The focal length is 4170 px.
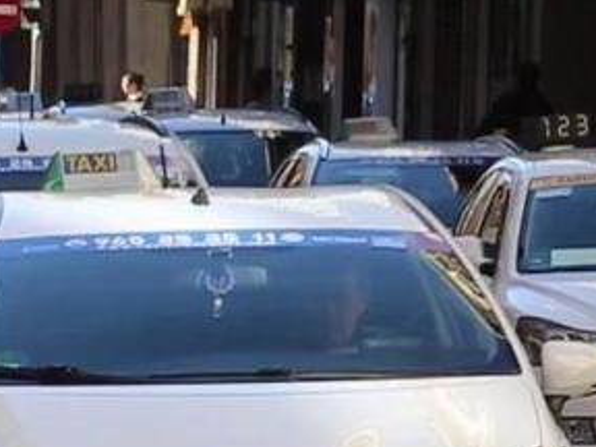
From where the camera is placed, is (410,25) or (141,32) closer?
(410,25)

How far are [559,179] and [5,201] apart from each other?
26.8 feet

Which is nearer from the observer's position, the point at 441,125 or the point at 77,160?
the point at 77,160

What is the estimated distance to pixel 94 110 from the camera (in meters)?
26.9

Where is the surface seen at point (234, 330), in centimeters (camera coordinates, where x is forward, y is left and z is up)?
(1058, 16, -27)

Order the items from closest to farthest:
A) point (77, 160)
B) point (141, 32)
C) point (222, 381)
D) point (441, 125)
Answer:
point (222, 381) → point (77, 160) → point (441, 125) → point (141, 32)

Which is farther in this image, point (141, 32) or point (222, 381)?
point (141, 32)

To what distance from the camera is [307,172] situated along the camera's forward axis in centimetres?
2243

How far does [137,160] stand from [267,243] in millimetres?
3206

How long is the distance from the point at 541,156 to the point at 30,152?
356 centimetres

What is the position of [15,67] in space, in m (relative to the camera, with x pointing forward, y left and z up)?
(78.92, 5.35, 2.96)

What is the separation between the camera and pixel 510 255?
18.8m

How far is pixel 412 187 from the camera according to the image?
23.2 meters

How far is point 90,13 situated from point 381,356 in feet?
203

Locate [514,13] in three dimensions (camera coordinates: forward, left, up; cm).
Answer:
(4409, -227, 221)

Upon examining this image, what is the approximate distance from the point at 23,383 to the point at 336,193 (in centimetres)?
155

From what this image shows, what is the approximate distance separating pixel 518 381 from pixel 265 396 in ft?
2.22

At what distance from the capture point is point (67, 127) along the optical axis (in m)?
17.3

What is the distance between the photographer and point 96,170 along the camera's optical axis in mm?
13213

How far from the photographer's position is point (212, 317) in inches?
418

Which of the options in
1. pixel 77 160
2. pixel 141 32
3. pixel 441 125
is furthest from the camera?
pixel 141 32

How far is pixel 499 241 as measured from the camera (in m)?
19.1

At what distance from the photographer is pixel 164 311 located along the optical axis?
10.6m
